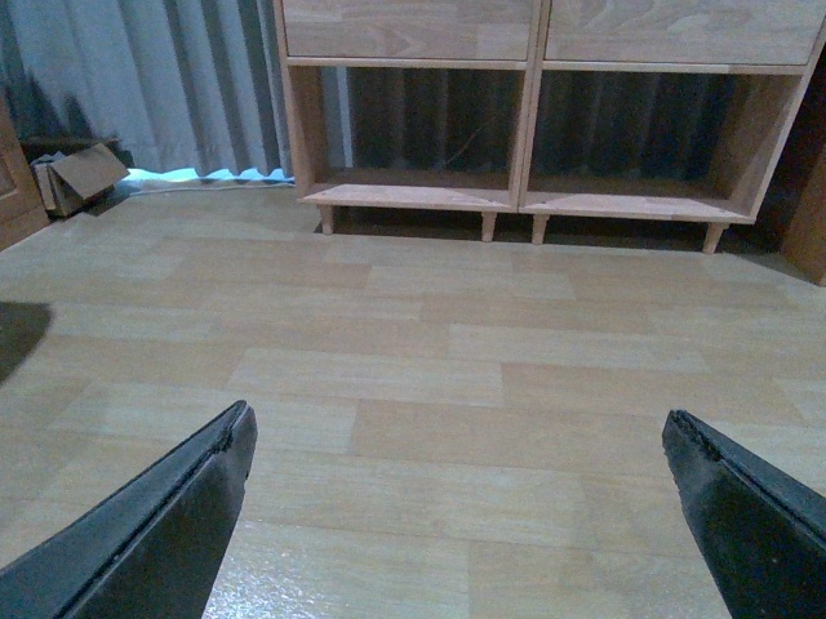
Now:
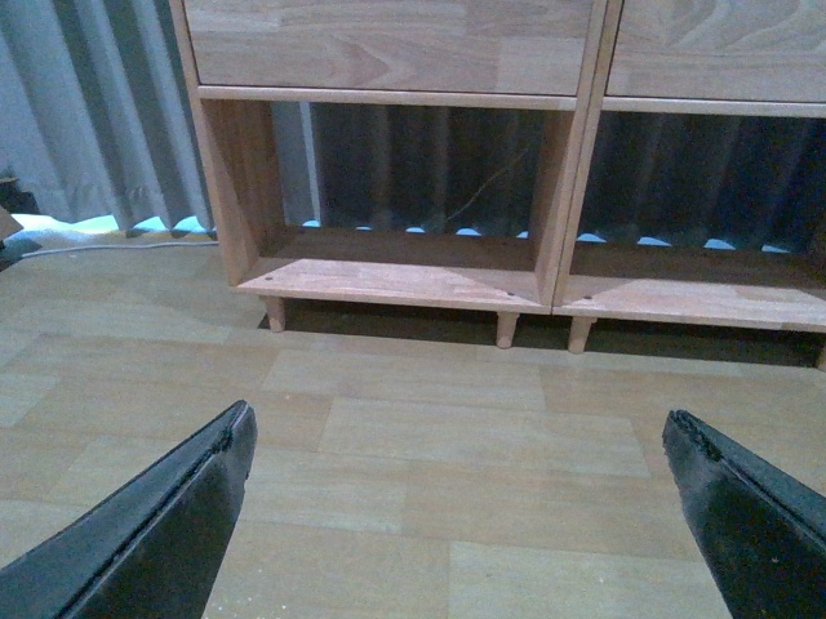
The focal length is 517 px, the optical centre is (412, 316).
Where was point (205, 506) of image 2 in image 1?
on the gripper
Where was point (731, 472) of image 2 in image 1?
on the gripper
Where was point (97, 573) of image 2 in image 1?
on the gripper
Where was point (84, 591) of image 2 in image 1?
on the gripper
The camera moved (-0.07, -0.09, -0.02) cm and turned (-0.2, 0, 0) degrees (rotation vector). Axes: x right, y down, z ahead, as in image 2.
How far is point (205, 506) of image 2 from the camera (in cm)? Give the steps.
Match in image 1: it moves with the camera, so can't triangulate
Estimated depth ≈ 8.1 cm
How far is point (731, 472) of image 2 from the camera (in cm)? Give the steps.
Match in image 1: it moves with the camera, so can't triangulate
Estimated depth ≈ 8.2 cm
